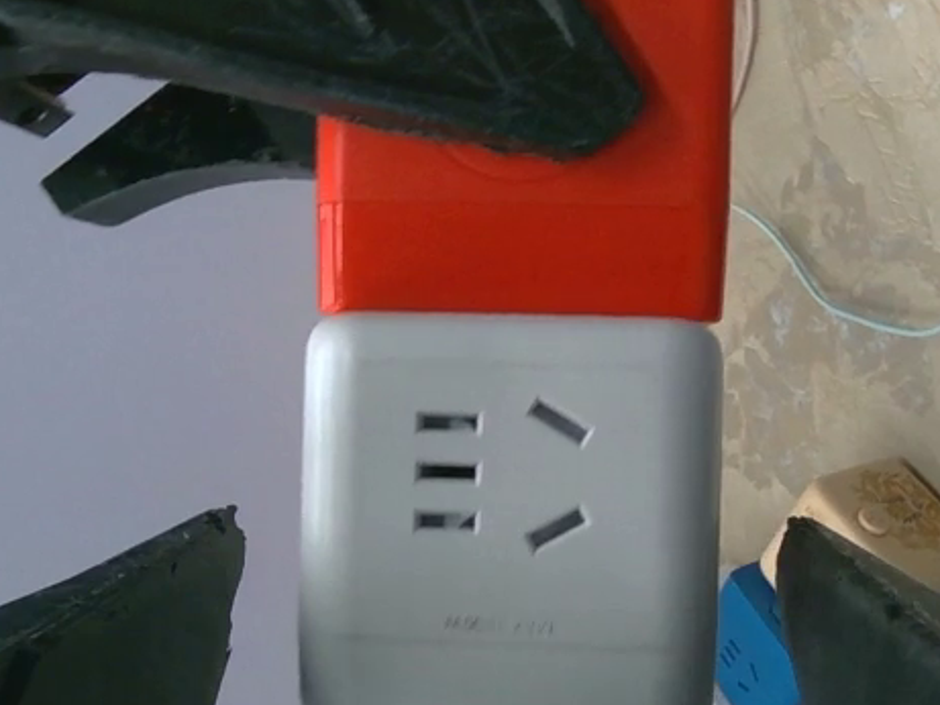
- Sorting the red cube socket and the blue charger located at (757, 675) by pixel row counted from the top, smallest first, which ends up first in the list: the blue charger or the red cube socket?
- the red cube socket
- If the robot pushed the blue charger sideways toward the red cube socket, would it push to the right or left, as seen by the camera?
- left
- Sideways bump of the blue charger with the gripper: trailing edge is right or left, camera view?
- left
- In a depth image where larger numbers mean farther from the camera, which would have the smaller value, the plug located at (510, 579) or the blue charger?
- the plug
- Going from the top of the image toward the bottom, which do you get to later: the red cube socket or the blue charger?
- the blue charger
